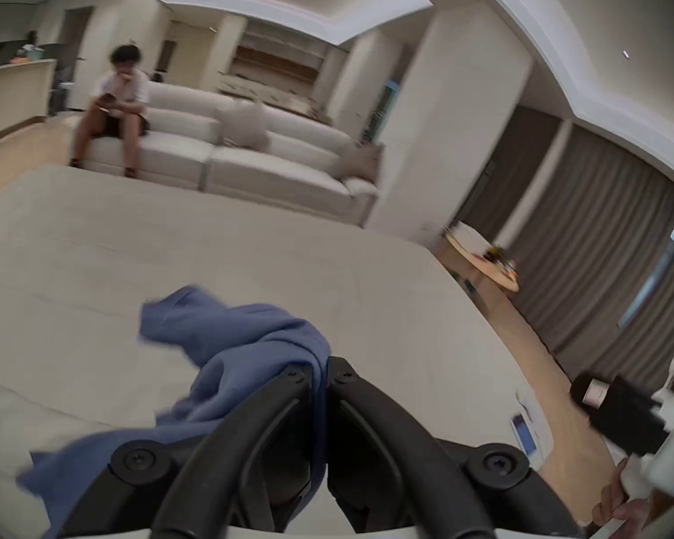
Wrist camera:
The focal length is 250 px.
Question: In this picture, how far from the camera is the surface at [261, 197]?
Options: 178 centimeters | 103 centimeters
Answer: 178 centimeters

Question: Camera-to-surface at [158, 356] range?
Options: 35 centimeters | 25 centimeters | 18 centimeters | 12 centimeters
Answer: 35 centimeters

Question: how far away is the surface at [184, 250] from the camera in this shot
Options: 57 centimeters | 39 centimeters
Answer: 57 centimeters

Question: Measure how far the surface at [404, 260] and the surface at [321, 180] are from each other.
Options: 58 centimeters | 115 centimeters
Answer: 115 centimeters

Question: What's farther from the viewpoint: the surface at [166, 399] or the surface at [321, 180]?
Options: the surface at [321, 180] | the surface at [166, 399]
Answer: the surface at [321, 180]

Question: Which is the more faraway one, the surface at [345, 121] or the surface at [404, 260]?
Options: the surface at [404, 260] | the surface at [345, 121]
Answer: the surface at [345, 121]

